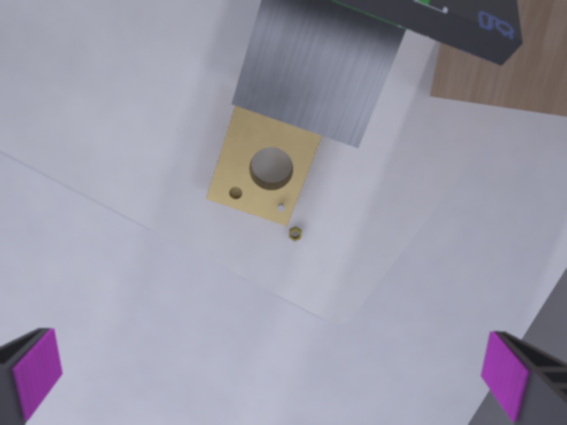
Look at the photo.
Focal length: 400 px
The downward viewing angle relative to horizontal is 71 deg.
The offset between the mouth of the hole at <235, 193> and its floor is 0.8cm.
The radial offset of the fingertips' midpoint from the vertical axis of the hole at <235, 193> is 3.3cm.
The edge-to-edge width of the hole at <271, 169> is 3.0cm.
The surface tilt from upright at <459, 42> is 48 deg.
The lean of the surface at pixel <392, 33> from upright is 90 deg.
